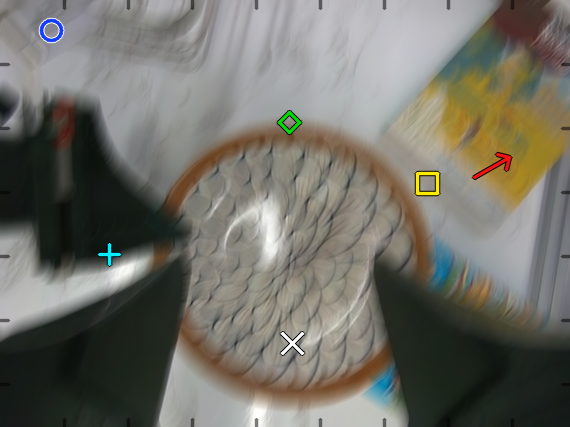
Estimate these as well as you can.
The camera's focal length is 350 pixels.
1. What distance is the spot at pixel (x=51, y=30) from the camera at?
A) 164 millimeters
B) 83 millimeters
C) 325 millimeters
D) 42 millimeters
A) 164 millimeters
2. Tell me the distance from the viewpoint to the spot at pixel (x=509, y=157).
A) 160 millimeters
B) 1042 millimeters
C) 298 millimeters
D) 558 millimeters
C) 298 millimeters
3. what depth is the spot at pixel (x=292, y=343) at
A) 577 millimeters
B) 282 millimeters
B) 282 millimeters
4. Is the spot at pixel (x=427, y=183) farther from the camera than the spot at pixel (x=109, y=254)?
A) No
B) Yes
B) Yes
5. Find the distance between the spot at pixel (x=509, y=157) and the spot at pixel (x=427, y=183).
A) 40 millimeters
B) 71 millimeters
B) 71 millimeters
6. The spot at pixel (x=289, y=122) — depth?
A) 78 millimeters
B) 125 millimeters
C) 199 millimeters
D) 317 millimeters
D) 317 millimeters
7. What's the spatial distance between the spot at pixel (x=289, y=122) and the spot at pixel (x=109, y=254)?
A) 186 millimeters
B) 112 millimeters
A) 186 millimeters
